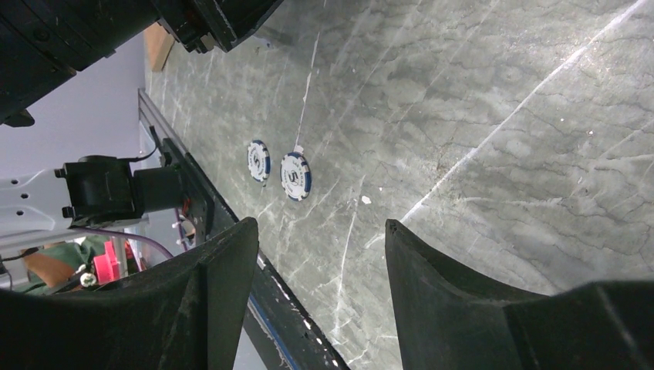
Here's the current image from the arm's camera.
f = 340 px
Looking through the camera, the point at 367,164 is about 212 millimetres away.
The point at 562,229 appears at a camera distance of 133 millimetres.
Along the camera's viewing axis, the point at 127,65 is 635 millimetres out.
